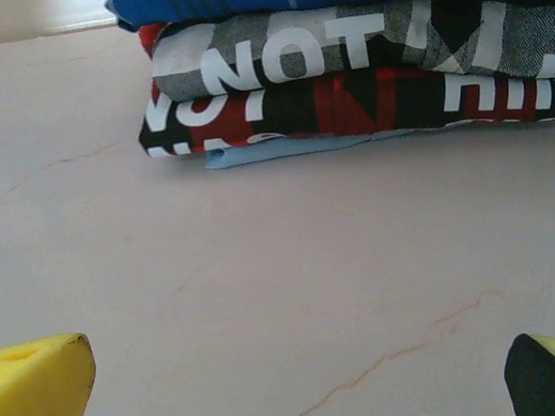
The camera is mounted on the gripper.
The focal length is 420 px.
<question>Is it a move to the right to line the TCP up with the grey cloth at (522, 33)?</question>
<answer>yes</answer>
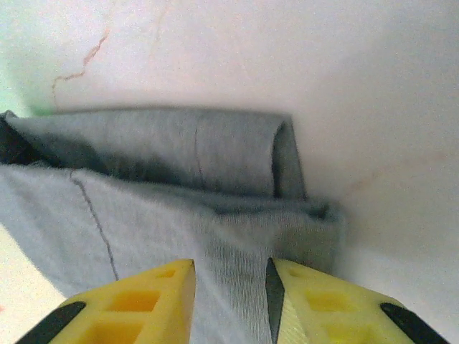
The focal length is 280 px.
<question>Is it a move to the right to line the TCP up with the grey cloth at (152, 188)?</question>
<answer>no</answer>
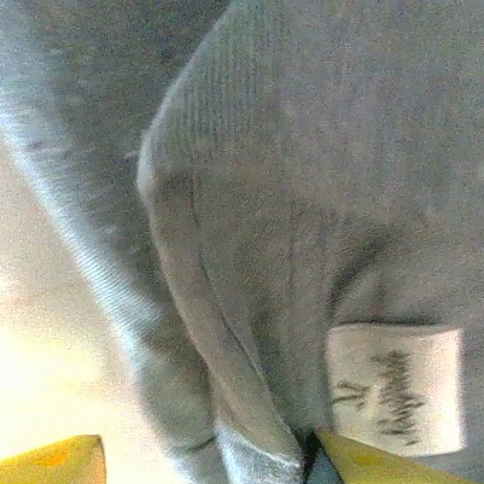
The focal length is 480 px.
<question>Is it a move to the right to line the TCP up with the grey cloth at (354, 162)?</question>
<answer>yes</answer>
